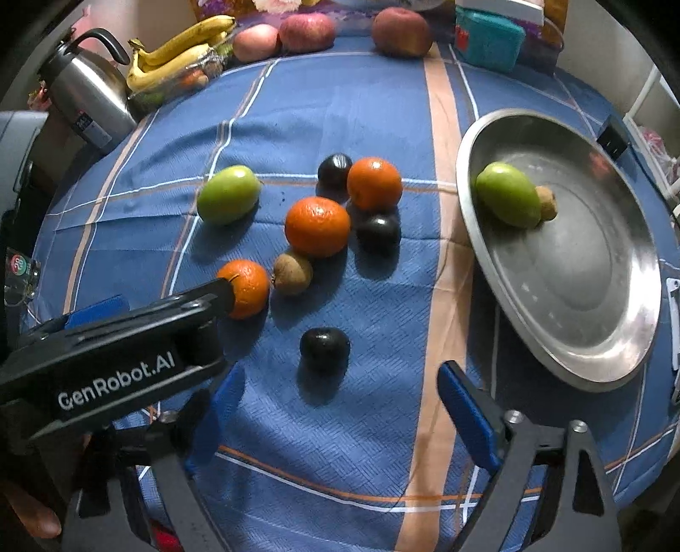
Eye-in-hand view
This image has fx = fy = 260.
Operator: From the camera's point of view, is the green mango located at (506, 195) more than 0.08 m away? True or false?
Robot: true
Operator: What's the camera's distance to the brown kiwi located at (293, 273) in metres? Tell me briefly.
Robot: Around 0.146 m.
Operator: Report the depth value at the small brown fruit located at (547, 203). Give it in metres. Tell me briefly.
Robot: Around 0.135 m.
